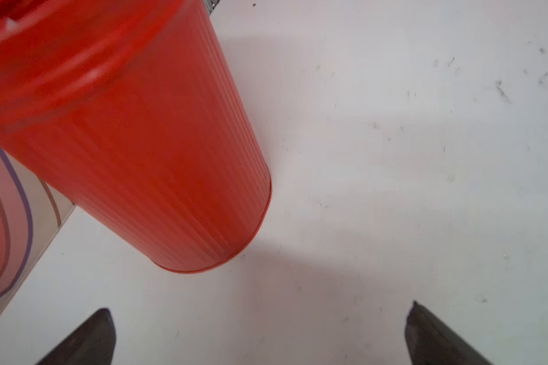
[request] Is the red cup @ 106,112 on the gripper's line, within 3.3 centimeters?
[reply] no
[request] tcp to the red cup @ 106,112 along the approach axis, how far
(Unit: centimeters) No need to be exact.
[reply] about 3 centimeters
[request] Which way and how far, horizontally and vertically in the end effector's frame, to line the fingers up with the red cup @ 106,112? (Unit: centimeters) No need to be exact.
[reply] left 5 centimeters and up 6 centimeters
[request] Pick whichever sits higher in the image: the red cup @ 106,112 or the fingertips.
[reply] the red cup @ 106,112
